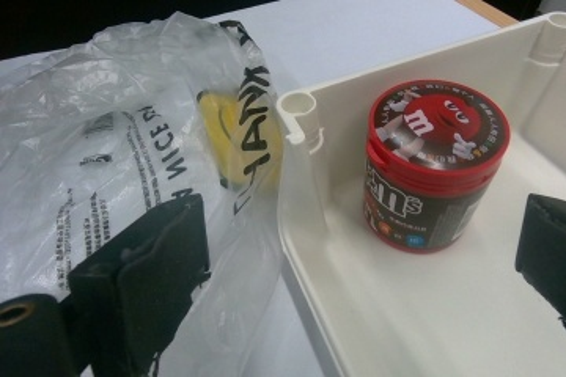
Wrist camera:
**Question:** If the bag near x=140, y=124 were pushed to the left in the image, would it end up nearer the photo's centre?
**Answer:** no

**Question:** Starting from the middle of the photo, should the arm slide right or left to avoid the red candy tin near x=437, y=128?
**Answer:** left

